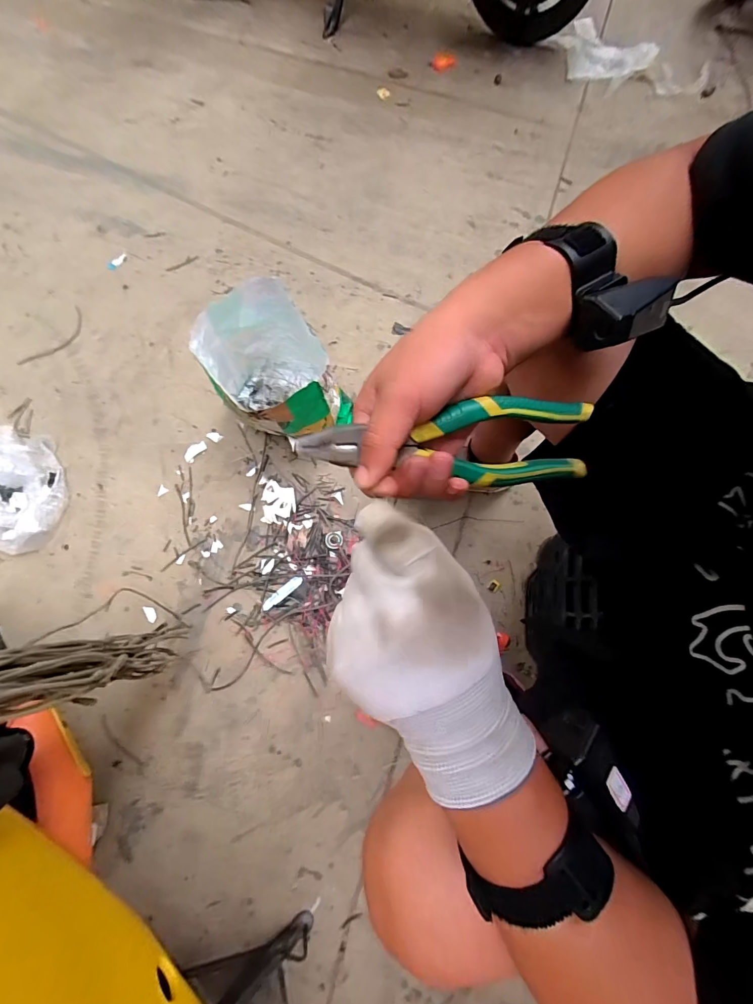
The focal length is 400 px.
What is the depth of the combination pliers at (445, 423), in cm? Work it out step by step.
Edges: (311, 459), (575, 459)
True size across the view ≈ 17.8 cm
Apparent size = 575 - 311 = 264 px
Depth = focal length × true size / apparent size = 400 × 17.8 / 264 = 27.0 cm
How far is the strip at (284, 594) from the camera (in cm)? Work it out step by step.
Edges: (262, 609), (302, 578)
True size across the view ≈ 10.0 cm
Apparent size = √((302 - 262)² + (609 - 578)²) = 51 px
Depth = focal length × true size / apparent size = 400 × 10.0 / 51 = 78.4 cm
